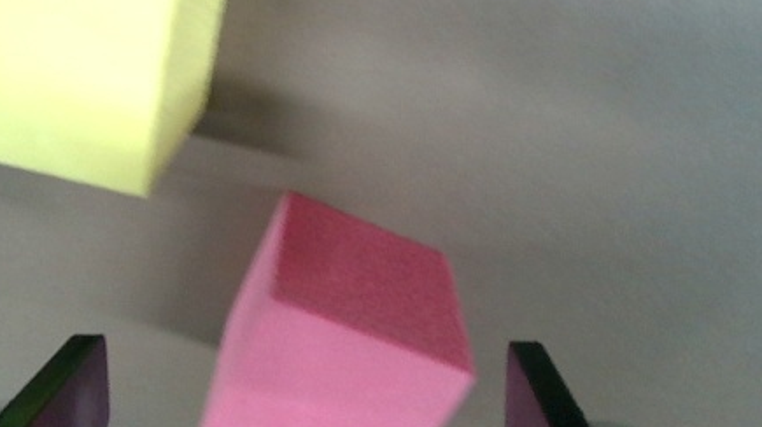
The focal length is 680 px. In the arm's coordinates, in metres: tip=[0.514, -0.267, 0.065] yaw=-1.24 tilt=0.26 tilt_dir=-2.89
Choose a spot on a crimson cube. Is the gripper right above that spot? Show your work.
Crimson cube: pixel (337, 354)
Going straight down, the gripper lands at: (312, 337)
Offset right in the picture ≈ 0.007 m
Offset up in the picture ≈ -0.005 m
Picture right, in the arm's axes = (cos(yaw), sin(yaw)) = (cos(-1.24), sin(-1.24)) = (0.325, -0.946)
Picture up, in the arm's axes = (-sin(yaw), cos(yaw)) = (0.946, 0.325)
Move = offset right × picture right + offset up × picture up = 0.007 × (0.325, -0.946) + (-0.005) × (0.946, 0.325) = (-0.002, -0.008) m
Goal = tip + move = (0.514, -0.267) + (-0.002, -0.008) = (0.512, -0.275) m
Length of the move = √((-0.002)² + (-0.008)²) = 0.008 m
Lined up (within 0.02 m)? 0.008 < 0.02, so yes
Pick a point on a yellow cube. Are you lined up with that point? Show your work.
Yellow cube: pixel (49, 27)
Going straight down, the gripper lands at: (312, 337)
Offset right in the picture ≈ -0.053 m
Offset up in the picture ≈ 0.085 m
Picture right, in the arm's axes = (cos(yaw), sin(yaw)) = (cos(-1.24), sin(-1.24)) = (0.325, -0.946)
Picture up, in the arm's axes = (-sin(yaw), cos(yaw)) = (0.946, 0.325)
Move = offset right × picture right + offset up × picture up = -0.053 × (0.325, -0.946) + 0.085 × (0.946, 0.325) = (0.063, 0.078) m
Goal = tip + move = (0.514, -0.267) + (0.063, 0.078) = (0.577, -0.189) m
Length of the move = √(0.063² + 0.078²) = 0.100 m
Lined up (within 0.02 m)? 0.100 ≥ 0.02, so no
